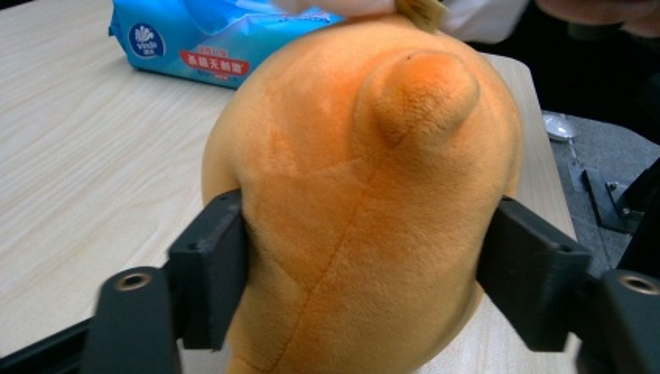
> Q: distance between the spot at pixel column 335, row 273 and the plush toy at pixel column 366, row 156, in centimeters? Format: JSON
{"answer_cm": 2.6}
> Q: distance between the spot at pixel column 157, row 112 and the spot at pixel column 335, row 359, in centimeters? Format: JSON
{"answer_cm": 25.0}
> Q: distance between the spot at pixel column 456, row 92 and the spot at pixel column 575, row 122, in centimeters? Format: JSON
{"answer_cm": 180.4}
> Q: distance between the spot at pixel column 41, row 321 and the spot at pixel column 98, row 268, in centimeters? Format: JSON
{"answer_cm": 2.9}
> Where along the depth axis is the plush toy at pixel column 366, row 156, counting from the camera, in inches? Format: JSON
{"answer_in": 2.7}
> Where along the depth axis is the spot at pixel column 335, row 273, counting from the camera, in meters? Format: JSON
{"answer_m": 0.075}
